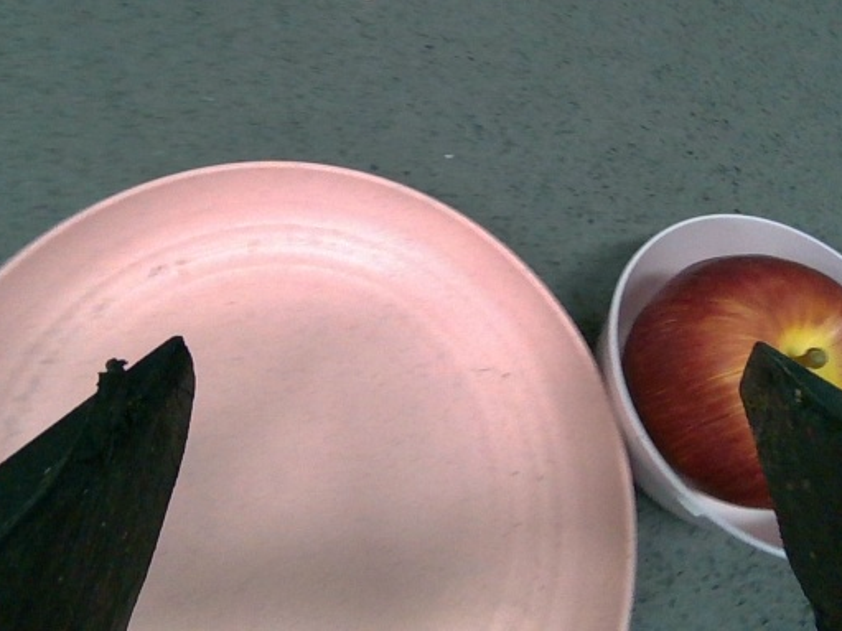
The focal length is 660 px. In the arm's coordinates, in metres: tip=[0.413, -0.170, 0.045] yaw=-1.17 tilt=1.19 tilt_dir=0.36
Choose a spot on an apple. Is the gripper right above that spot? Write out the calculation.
Apple: at (692, 338)
Going straight down, the gripper lands at: (381, 561)
Error right in the picture ~ 0.088 m
Error up in the picture ~ 0.053 m
Picture right, in the arm's axes = (cos(yaw), sin(yaw)) = (cos(-1.17), sin(-1.17)) = (0.390, -0.921)
Picture up, in the arm's axes = (-sin(yaw), cos(yaw)) = (0.921, 0.390)
Move = error right * picture right + error up * picture up = 0.088 * (0.390, -0.921) + 0.053 * (0.921, 0.390) = (0.083, -0.060) m
Goal = tip + move = (0.413, -0.170) + (0.083, -0.060) = (0.496, -0.230) m
Distance to move = sqrt(0.083**2 + (-0.060)**2) = 0.102 m
Lined up (within 0.02 m)? 0.102 >= 0.02, so no
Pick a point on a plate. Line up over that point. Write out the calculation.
Plate: at (404, 462)
Going straight down, the gripper lands at: (381, 561)
Error right in the picture ~ 0.007 m
Error up in the picture ~ 0.030 m
Picture right, in the arm's axes = (cos(yaw), sin(yaw)) = (cos(-1.17), sin(-1.17)) = (0.390, -0.921)
Picture up, in the arm's axes = (-sin(yaw), cos(yaw)) = (0.921, 0.390)
Move = error right * picture right + error up * picture up = 0.007 * (0.390, -0.921) + 0.030 * (0.921, 0.390) = (0.030, 0.005) m
Goal = tip + move = (0.413, -0.170) + (0.030, 0.005) = (0.443, -0.165) m
Distance to move = sqrt(0.030**2 + 0.005**2) = 0.030 m
Lined up before the move (within 0.02 m)? 0.030 >= 0.02, so no
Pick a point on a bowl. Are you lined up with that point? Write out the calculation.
Bowl: at (696, 239)
Going straight down, the gripper lands at: (381, 561)
Error right in the picture ~ 0.109 m
Error up in the picture ~ 0.105 m
Picture right, in the arm's axes = (cos(yaw), sin(yaw)) = (cos(-1.17), sin(-1.17)) = (0.390, -0.921)
Picture up, in the arm's axes = (-sin(yaw), cos(yaw)) = (0.921, 0.390)
Move = error right * picture right + error up * picture up = 0.109 * (0.390, -0.921) + 0.105 * (0.921, 0.390) = (0.139, -0.059) m
Goal = tip + move = (0.413, -0.170) + (0.139, -0.059) = (0.552, -0.229) m
Distance to move = sqrt(0.139**2 + (-0.059)**2) = 0.151 m
Lined up (within 0.02 m)? 0.151 >= 0.02, so no
